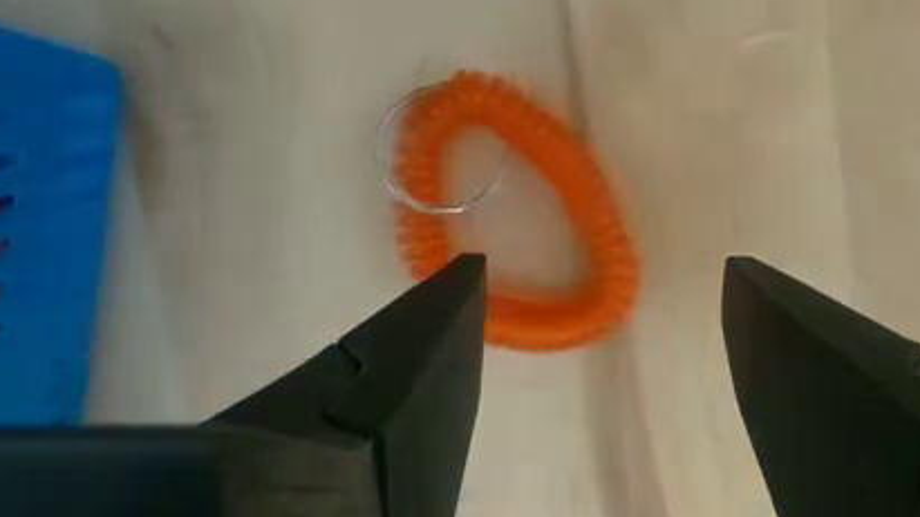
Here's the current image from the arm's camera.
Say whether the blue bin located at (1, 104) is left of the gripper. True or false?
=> true
